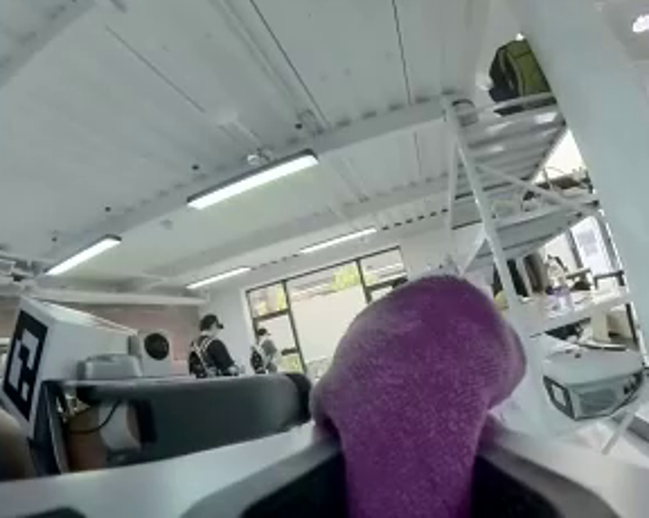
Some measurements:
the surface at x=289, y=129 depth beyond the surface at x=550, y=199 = 1.7 m.
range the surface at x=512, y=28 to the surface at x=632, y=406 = 2.1 m.
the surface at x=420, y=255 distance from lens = 5.1 m.
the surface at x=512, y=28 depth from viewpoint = 1.5 m.
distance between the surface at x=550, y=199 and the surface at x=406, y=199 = 3.4 m.
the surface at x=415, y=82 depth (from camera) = 2.4 m.
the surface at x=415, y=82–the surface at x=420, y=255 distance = 3.1 m.
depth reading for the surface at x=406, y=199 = 4.5 m.
